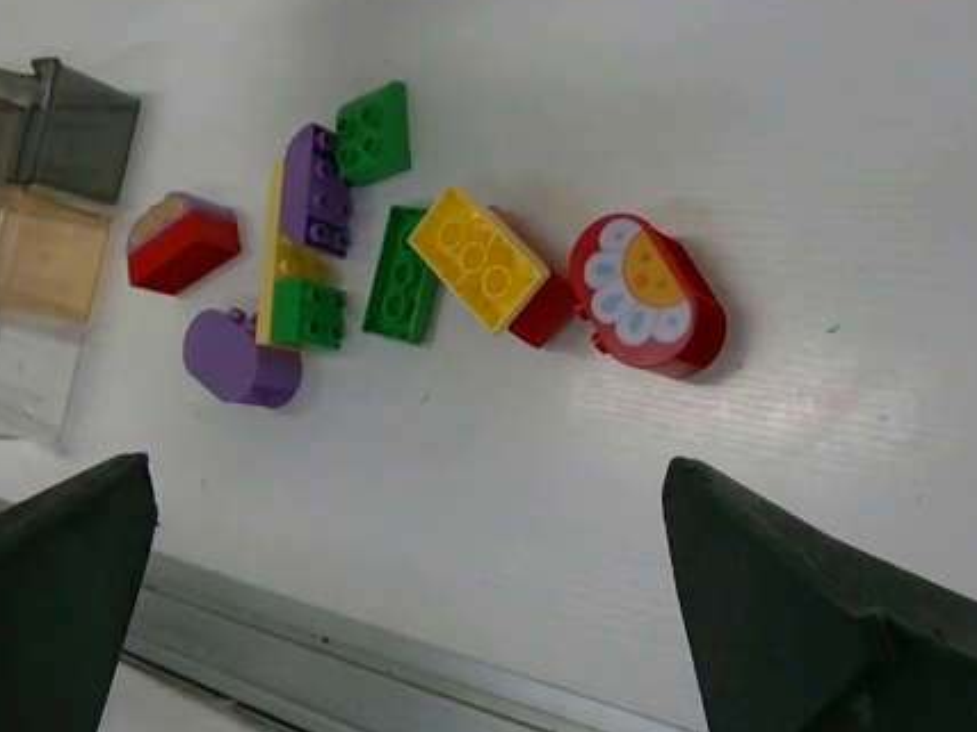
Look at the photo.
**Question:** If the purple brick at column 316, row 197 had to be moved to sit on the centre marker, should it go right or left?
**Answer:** right

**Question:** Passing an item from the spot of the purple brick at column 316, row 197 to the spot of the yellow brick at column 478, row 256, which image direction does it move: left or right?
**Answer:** right

